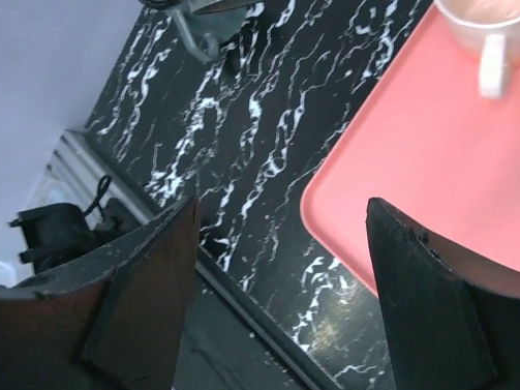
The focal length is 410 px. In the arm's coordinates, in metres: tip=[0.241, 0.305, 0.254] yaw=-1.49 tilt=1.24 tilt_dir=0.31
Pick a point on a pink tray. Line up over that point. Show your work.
Pink tray: pixel (509, 177)
Spot straight below the gripper: (444, 243)
Gap right in the image ~ 0.056 m
Gap up in the image ~ 0.049 m
Image right, in the arm's axes = (cos(yaw), sin(yaw)) = (cos(-1.49), sin(-1.49)) = (0.081, -0.997)
Image up, in the arm's axes = (-sin(yaw), cos(yaw)) = (0.997, 0.081)
Move = gap right * image right + gap up * image up = 0.056 * (0.081, -0.997) + 0.049 * (0.997, 0.081) = (0.053, -0.052) m
Goal = tip + move = (0.241, 0.305) + (0.053, -0.052) = (0.294, 0.253) m
Length of the move = sqrt(0.053**2 + (-0.052)**2) = 0.074 m
Lined up before moving (within 0.02 m)? 0.074 >= 0.02, so no
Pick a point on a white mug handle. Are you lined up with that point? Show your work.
White mug handle: pixel (493, 70)
Spot straight below the gripper: (444, 243)
Gap right in the image ~ 0.065 m
Gap up in the image ~ 0.105 m
Image right, in the arm's axes = (cos(yaw), sin(yaw)) = (cos(-1.49), sin(-1.49)) = (0.081, -0.997)
Image up, in the arm's axes = (-sin(yaw), cos(yaw)) = (0.997, 0.081)
Move = gap right * image right + gap up * image up = 0.065 * (0.081, -0.997) + 0.105 * (0.997, 0.081) = (0.110, -0.056) m
Goal = tip + move = (0.241, 0.305) + (0.110, -0.056) = (0.351, 0.249) m
Length of the move = sqrt(0.110**2 + (-0.056)**2) = 0.123 m
Lined up (within 0.02 m)? 0.123 >= 0.02, so no
